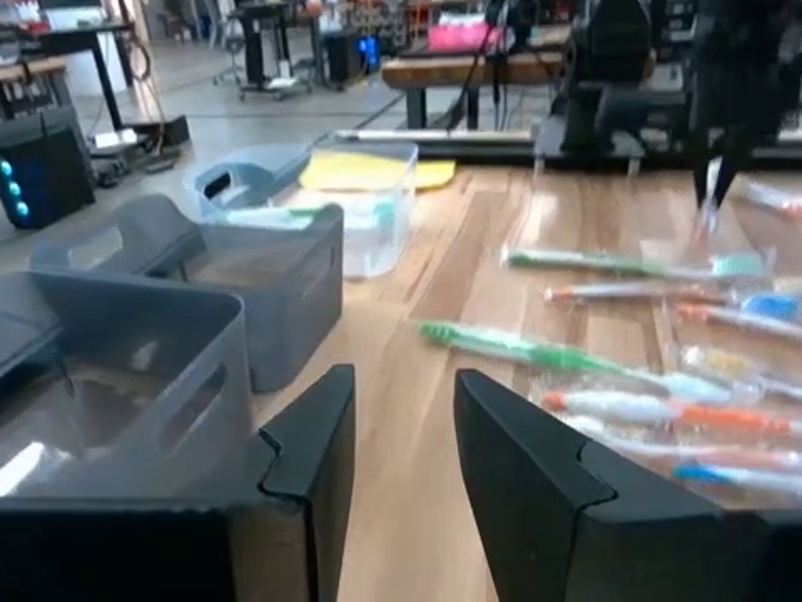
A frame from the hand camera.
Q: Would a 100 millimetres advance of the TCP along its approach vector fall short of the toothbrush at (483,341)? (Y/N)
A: Y
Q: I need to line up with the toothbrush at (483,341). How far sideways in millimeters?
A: Right 78 millimetres
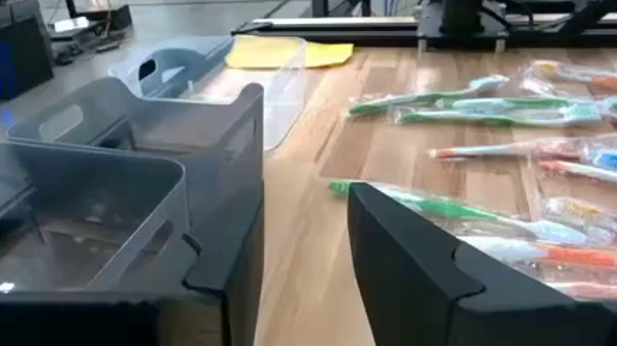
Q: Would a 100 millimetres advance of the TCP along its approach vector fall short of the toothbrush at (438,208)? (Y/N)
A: Y
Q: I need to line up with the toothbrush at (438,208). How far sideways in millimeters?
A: Right 126 millimetres
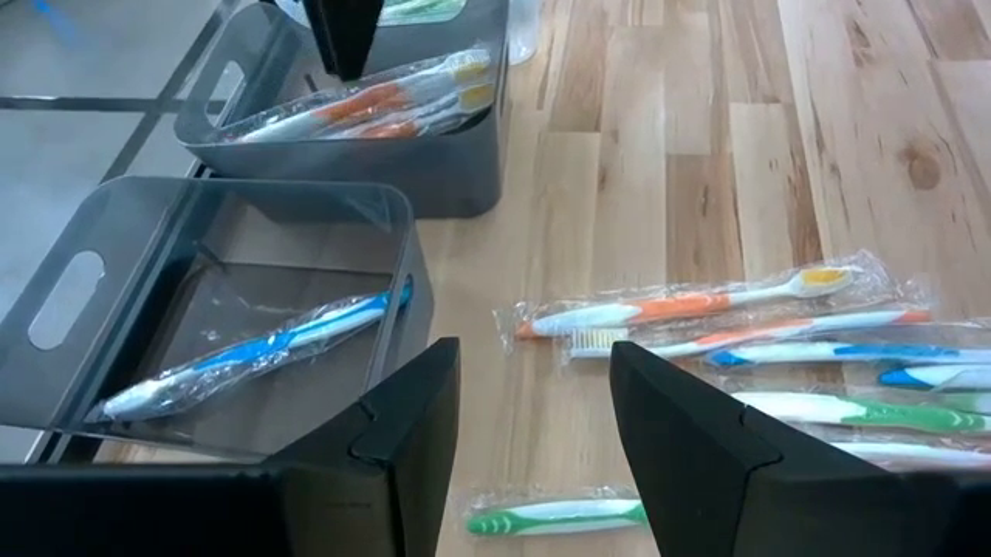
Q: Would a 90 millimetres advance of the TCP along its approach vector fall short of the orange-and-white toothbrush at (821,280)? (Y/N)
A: Y
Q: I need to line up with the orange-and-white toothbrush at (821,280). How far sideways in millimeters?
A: Right 166 millimetres
